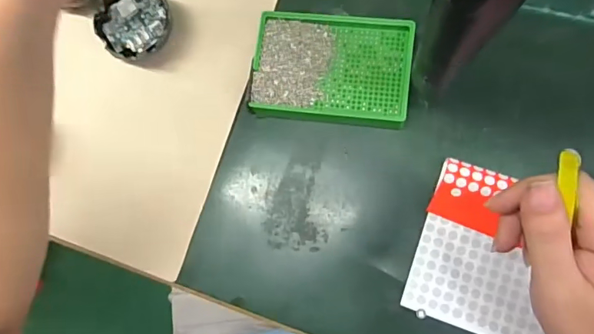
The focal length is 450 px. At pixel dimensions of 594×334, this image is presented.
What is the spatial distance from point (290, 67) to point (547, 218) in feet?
0.78

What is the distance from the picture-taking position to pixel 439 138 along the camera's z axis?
405 mm

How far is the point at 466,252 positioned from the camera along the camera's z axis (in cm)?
38.5

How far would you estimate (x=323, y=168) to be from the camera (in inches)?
16.22

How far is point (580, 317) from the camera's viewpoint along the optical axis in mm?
261

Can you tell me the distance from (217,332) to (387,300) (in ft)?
0.90

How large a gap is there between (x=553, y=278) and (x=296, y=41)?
27.2 cm

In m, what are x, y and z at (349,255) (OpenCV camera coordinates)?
(0.046, 0.077, 0.397)

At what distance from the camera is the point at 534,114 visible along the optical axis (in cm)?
39.8

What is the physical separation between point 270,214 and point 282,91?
0.11m

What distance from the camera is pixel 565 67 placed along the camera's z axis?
40.5 centimetres

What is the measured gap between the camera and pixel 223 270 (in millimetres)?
411

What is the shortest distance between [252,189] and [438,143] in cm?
17.3

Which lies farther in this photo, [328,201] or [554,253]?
[328,201]

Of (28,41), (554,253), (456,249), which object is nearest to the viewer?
(28,41)

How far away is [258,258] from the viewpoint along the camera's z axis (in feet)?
1.33

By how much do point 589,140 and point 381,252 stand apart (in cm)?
20.4

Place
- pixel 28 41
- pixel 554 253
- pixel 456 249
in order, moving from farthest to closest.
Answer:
pixel 456 249, pixel 554 253, pixel 28 41

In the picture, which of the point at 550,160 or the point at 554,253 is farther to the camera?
the point at 550,160

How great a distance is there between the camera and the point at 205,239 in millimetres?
415

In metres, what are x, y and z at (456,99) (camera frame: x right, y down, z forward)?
(0.143, -0.061, 0.408)

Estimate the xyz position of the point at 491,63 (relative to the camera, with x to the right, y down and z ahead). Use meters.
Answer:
(0.173, -0.092, 0.404)
